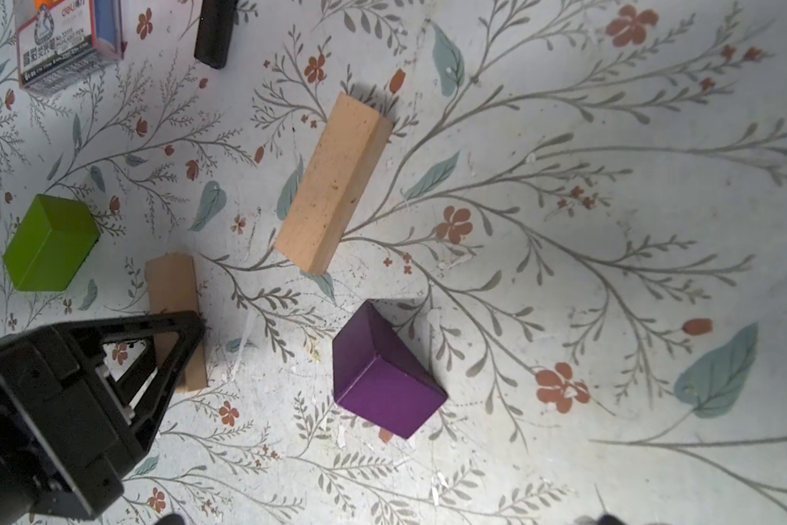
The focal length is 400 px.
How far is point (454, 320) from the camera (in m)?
0.176
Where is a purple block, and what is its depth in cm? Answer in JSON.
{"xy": [387, 373], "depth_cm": 16.4}
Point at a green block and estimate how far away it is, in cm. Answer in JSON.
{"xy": [50, 242], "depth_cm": 26.4}
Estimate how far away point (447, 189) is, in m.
0.177
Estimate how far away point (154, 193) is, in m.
0.259
